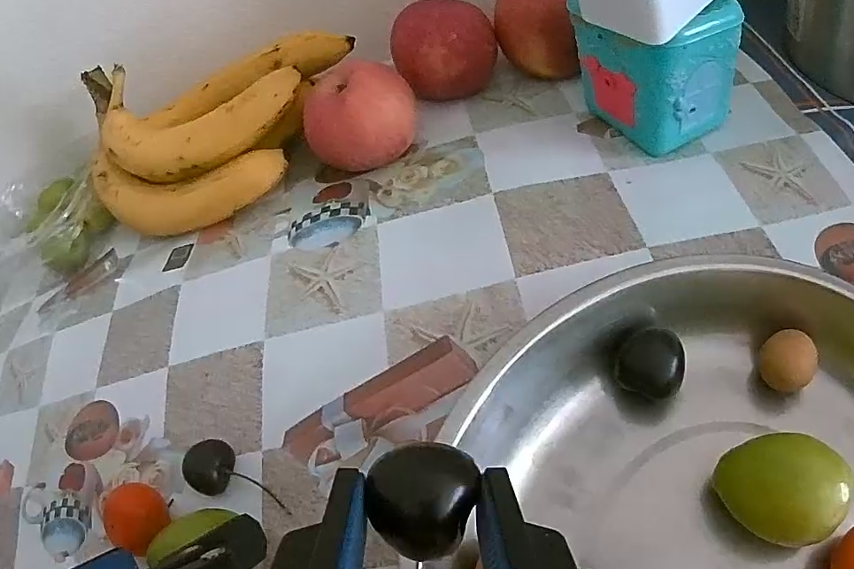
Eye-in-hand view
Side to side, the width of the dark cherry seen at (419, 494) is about 2.3 cm.
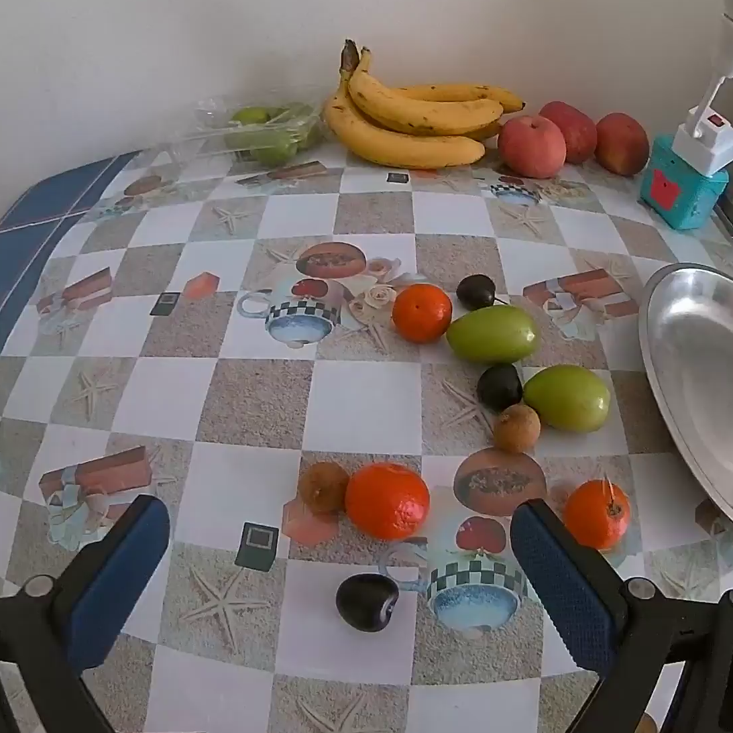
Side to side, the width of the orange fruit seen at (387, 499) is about 3.9 cm.
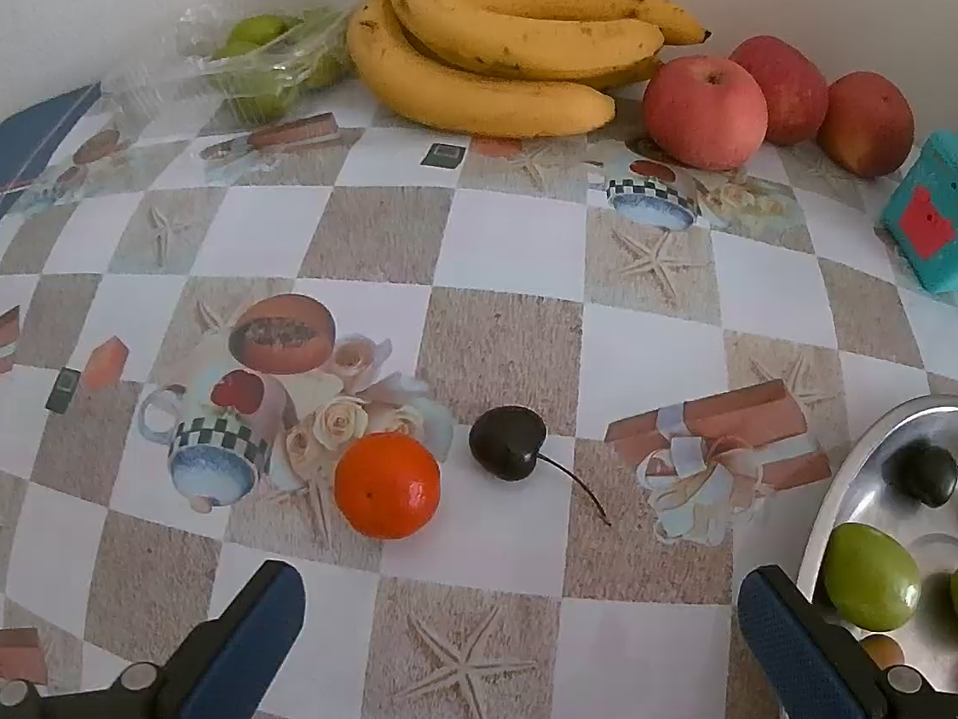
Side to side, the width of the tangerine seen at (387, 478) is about 3.5 cm.
